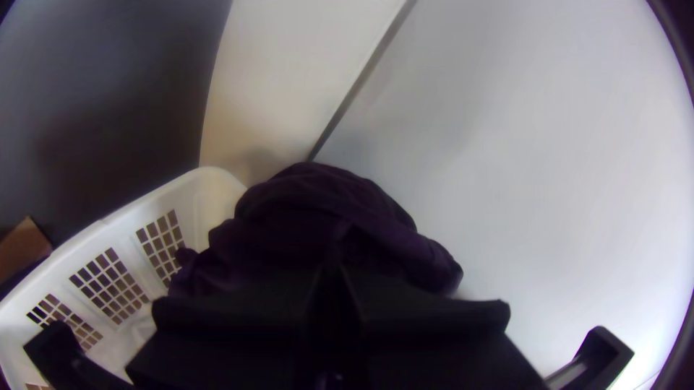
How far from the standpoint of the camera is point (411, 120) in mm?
468

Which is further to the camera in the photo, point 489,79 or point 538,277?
point 538,277

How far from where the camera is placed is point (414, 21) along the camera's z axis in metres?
0.367

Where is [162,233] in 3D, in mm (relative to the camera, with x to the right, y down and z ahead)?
(-272, 55, 338)

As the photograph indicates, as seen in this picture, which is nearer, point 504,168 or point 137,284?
point 137,284

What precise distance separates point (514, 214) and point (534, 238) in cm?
7.9

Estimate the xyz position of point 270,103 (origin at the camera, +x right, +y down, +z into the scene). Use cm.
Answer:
(-17.4, -28.5, 68.8)

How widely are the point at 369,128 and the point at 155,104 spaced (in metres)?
0.729

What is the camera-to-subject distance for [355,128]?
1.826ft

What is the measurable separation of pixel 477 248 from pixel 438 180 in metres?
0.187

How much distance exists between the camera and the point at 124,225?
27.1 cm

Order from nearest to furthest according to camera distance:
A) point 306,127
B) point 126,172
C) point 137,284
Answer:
point 137,284, point 306,127, point 126,172

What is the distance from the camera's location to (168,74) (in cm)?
62.9

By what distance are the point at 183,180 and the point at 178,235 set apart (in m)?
0.095

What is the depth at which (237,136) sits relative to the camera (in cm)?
85.2

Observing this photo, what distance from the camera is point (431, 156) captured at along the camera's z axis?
0.475 meters

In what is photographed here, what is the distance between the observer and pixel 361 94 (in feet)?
1.676

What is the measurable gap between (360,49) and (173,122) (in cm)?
75.9

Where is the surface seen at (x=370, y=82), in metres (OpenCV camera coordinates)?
(0.087, -0.249, 0.484)

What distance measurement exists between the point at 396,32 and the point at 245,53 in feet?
1.616

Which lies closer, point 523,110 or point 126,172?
point 523,110

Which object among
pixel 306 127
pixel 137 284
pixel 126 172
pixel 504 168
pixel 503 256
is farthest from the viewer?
pixel 126 172

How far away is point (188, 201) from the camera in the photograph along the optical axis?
366 mm
